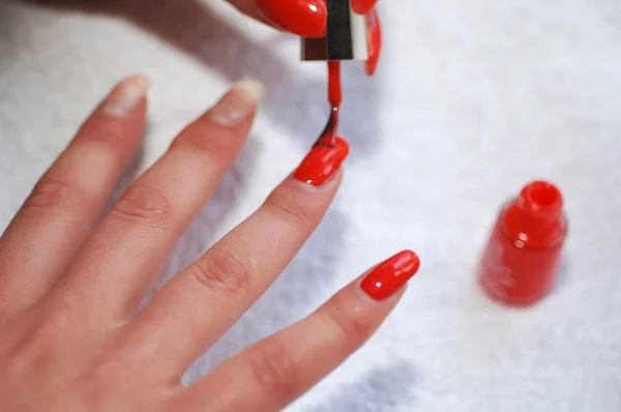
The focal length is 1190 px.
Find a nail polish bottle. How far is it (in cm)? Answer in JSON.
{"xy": [525, 246], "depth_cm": 39.5}
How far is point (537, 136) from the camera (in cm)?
44.4
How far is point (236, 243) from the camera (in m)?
0.378
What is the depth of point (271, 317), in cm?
41.0
